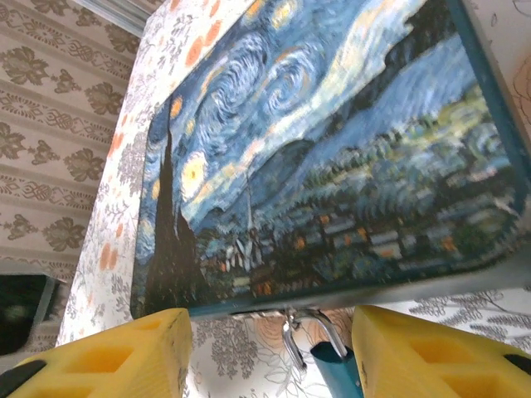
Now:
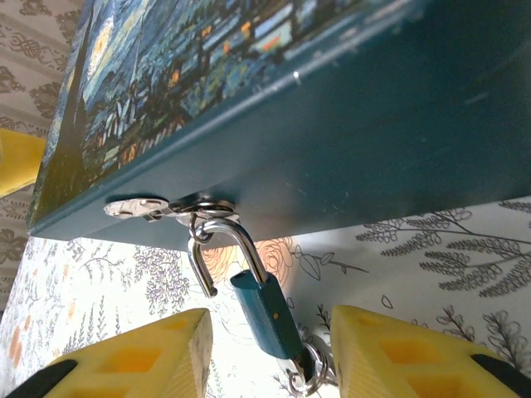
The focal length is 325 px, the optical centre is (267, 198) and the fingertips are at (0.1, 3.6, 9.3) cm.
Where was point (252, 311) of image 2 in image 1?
[337, 382]
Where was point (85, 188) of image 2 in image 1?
[215, 302]
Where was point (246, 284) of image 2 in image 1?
[328, 357]
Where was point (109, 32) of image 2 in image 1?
[203, 167]
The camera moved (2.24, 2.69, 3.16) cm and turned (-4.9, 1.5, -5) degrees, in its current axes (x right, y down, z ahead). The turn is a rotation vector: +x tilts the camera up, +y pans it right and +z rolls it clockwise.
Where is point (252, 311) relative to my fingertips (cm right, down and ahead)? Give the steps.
In image 1: (337, 382)
Lens distortion: small
With the camera's turn undone = (337, 382) rotated by (4.9, -1.5, 5) degrees = (311, 351)
Shift in x = 311 - 252 = 59 px
Pixels from centre = 311 - 267 = 44 px
Depth = (focal length × move right - pixels from centre × move ahead) / shift = (325 × 2.24 - 44 × 3.16) / 59 = (728 - 139.04) / 59 = 588.96 / 59 = 10.0 cm
Right of the camera = (x - centre x) × depth / focal length = (252 - 267) × 10.0 / 325 = -0.5 cm
Down from the camera = (y - centre y) × depth / focal length = (311 - 198) × 10.0 / 325 = 3.5 cm
From the fingertips = (right, down, depth) - fingertips = (-0.5, 3.5, 10.0) - (0.1, 3.6, 9.3) = (-0.6, -0.1, 0.7) cm
Between the fingers? maybe
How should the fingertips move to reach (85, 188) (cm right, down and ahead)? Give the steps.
In image 1: (215, 302)
Lens distortion: small
With the camera's turn undone = (215, 302) rotated by (4.9, -1.5, 5) degrees = (200, 267)
Shift in x = 200 - 85 = 115 px
Pixels from centre = 200 - 267 = -67 px
Depth = (focal length × move right - pixels from centre × move ahead) / shift = (325 × 2.24 - (-67) × 3.16) / 115 = (728 - (-211.72)) / 115 = 939.72 / 115 = 8.2 cm
Right of the camera = (x - centre x) × depth / focal length = (85 - 267) × 8.2 / 325 = -4.6 cm
Down from the camera = (y - centre y) × depth / focal length = (188 - 198) × 8.2 / 325 = -0.3 cm
From the fingertips = (right, down, depth) - fingertips = (-4.6, -0.3, 8.2) - (0.1, 3.6, 9.3) = (-4.7, -3.9, -1.1) cm
Between the fingers? no
